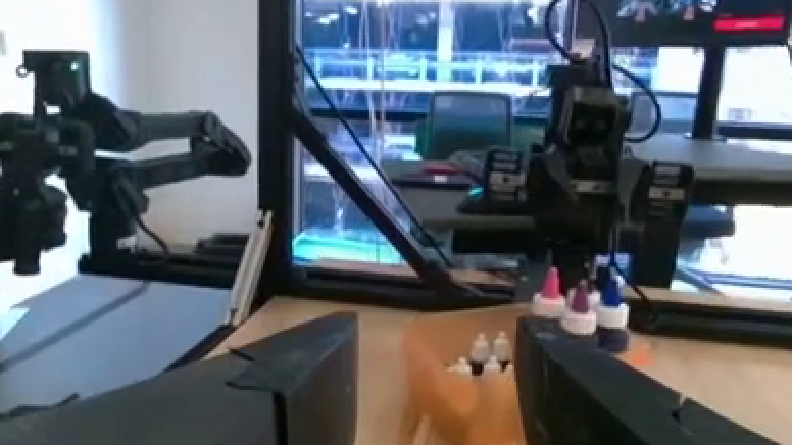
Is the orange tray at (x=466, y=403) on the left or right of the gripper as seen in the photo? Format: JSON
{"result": "right"}

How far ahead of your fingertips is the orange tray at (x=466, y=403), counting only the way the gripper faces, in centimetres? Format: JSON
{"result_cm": 33}

